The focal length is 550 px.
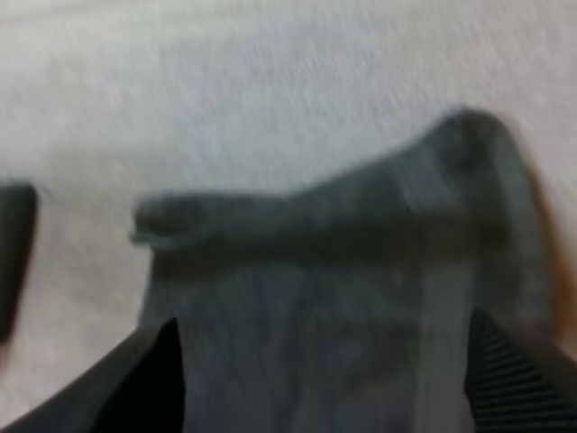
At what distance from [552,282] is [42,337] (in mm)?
398

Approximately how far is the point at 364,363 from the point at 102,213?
0.270 m

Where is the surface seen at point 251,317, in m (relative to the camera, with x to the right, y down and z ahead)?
(-0.031, 0.066, 0.388)

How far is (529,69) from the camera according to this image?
0.343 m

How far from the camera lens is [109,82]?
1.714 feet

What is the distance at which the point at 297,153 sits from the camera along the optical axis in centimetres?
40.6

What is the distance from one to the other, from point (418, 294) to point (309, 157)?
0.128 m

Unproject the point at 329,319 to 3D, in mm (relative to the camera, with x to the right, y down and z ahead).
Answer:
(23, 62, 361)

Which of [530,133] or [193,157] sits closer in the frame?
[530,133]

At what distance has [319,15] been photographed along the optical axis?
1.406ft

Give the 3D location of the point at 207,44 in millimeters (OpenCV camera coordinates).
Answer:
(-75, -156, 477)

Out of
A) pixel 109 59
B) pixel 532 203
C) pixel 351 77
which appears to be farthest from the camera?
pixel 109 59

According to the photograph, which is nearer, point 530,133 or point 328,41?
point 530,133

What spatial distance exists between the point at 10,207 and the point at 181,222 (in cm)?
18.7

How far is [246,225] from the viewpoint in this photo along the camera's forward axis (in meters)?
0.405

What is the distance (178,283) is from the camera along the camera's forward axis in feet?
1.393

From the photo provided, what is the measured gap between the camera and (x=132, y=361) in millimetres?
92

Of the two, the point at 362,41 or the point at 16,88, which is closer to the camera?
the point at 362,41

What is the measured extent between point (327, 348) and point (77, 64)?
390 millimetres

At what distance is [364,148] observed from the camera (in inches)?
15.03

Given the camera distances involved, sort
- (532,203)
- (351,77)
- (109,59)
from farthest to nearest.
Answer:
1. (109,59)
2. (351,77)
3. (532,203)

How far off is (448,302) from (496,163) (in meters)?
0.090

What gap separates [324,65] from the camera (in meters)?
0.415
